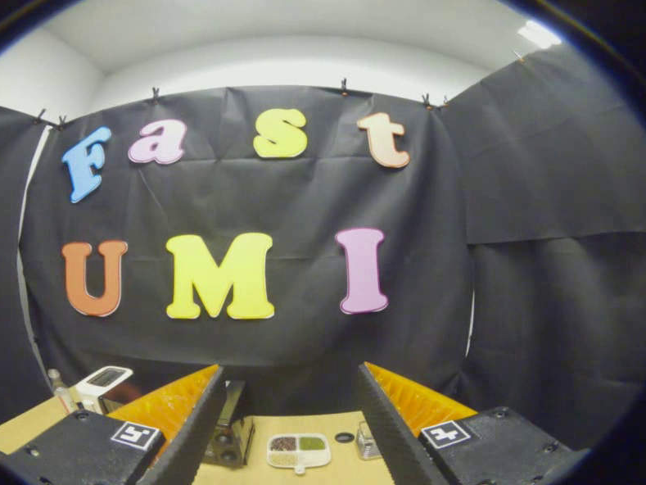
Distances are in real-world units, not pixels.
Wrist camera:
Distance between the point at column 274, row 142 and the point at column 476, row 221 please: 80.2 centimetres
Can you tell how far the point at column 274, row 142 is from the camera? 88.1 centimetres
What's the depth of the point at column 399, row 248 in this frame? 85.3 centimetres
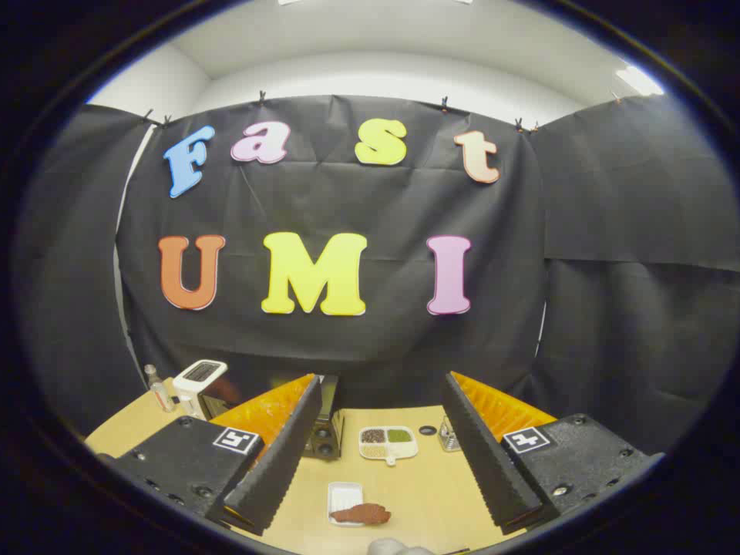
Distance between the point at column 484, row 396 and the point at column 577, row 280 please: 88.9 centimetres
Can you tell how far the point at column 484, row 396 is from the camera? 10.4 centimetres
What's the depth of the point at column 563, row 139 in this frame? 62.8 centimetres
